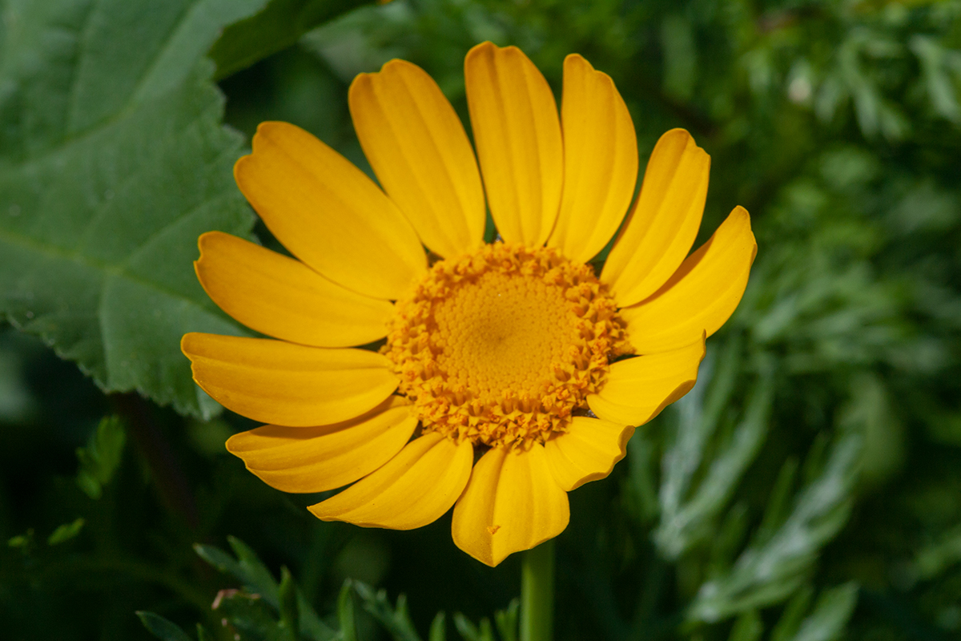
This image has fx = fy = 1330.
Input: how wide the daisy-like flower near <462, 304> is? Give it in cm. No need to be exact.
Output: 4 centimetres wide.
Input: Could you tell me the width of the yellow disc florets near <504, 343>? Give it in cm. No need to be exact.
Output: Around 2 centimetres across.
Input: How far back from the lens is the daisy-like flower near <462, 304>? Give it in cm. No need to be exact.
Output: Depth: 11 centimetres.
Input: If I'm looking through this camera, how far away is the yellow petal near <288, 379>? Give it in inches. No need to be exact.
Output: 4 inches or so.
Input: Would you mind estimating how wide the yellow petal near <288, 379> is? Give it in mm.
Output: 6 millimetres wide.
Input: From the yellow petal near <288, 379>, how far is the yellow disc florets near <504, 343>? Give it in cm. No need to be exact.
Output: About 2 centimetres.
